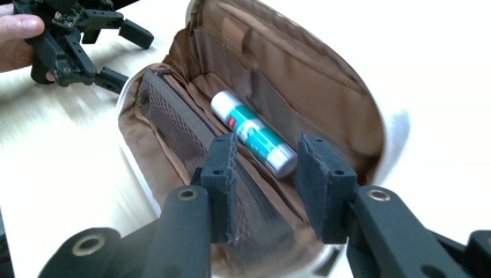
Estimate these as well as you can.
Is the glue stick at (273, 152)'s width under 10 mm? Reply YES or NO.
Answer:
NO
So how far is the pouch at (242, 52) from the glue stick at (273, 152)? Measure in millimetres. Leave out the unit.
Answer:
79
Checking: how far is the glue stick at (273, 152) from my camera right now? Measure in millimetres. Leave out the unit.
Answer:
179
